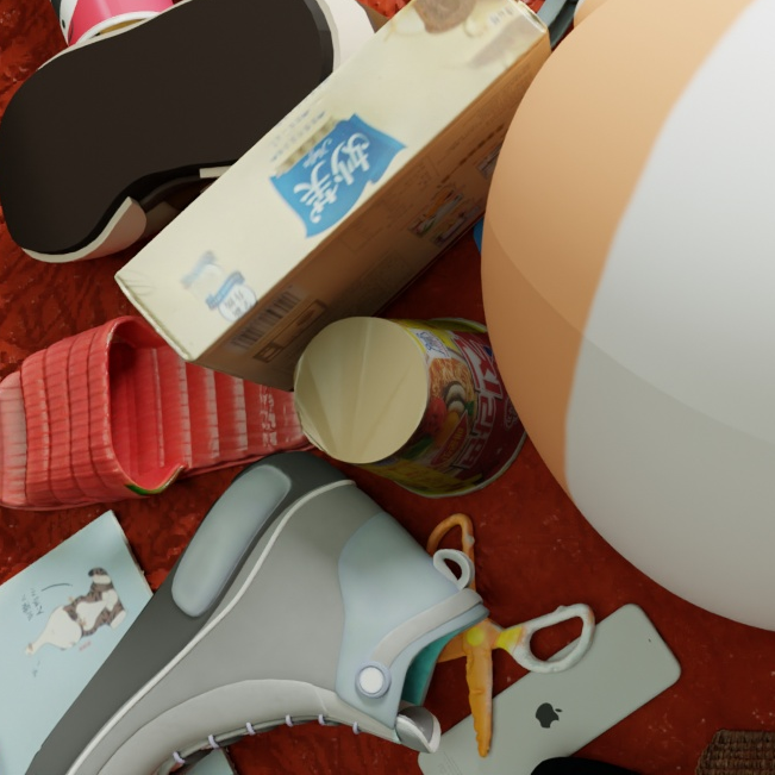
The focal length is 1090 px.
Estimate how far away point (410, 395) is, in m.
0.497
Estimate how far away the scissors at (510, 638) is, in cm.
57.0
